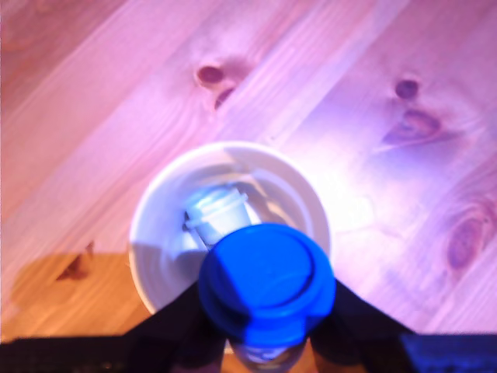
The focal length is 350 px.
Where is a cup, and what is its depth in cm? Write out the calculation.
Pixel: (266, 279)
Edge pixels: (218, 242), (309, 333)
Size in pixels = √((309 - 218)² + (333 - 242)²) = 129 px
True size ≈ 2.8 cm
Distance = focal length · true size / size in pixels = 350 · 2.8 / 129 = 7.6 cm
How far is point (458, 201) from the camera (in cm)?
22.5
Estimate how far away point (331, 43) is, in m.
0.235
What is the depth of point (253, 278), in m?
0.077
